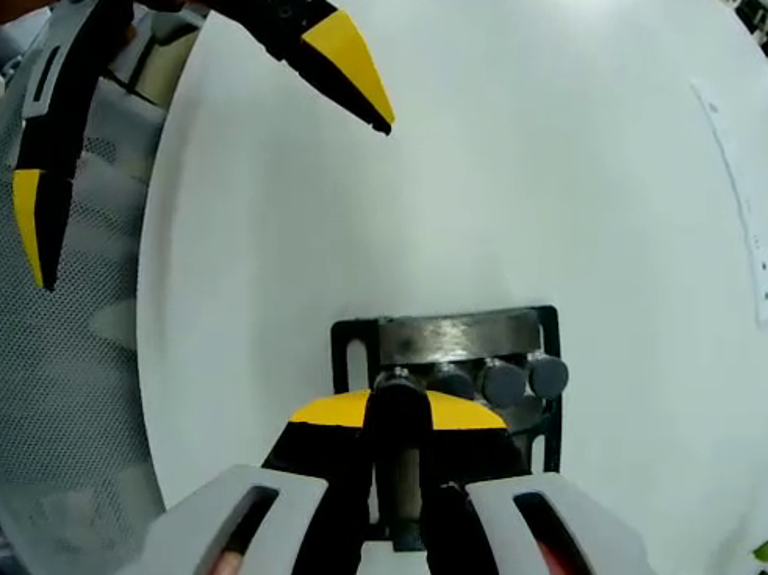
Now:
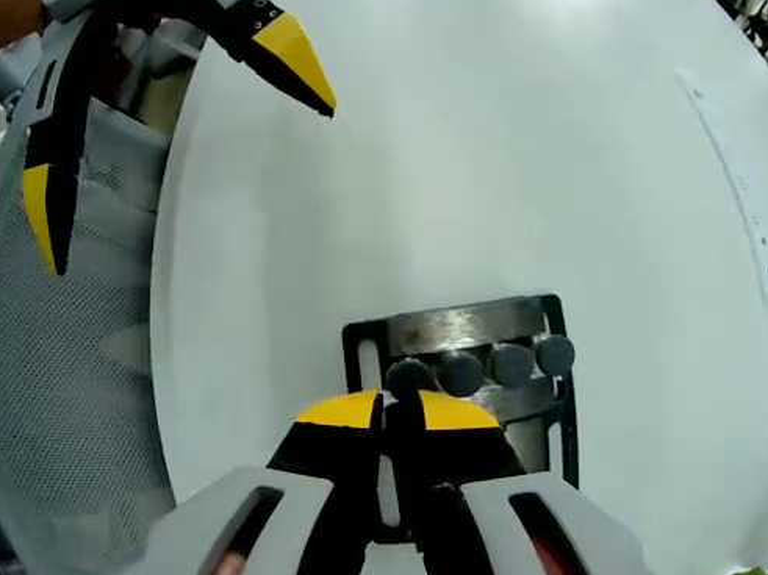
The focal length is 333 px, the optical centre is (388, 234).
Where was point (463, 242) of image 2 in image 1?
[463, 246]
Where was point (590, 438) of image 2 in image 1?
[571, 452]
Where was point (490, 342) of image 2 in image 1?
[483, 357]
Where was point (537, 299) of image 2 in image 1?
[534, 311]
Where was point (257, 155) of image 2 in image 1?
[256, 136]
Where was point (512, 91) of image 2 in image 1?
[526, 91]
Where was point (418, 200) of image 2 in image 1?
[420, 198]
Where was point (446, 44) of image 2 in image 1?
[462, 35]
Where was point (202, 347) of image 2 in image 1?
[189, 333]
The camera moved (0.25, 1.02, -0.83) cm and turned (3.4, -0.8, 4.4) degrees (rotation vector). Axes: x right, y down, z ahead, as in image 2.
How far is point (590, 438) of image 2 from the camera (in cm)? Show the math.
Match in image 1: (571, 452)
Lens distortion: too large to triangulate
Depth: about 16.2 cm
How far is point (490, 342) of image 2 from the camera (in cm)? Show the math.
Match in image 1: (483, 357)
Lens distortion: too large to triangulate
Depth: about 14.7 cm
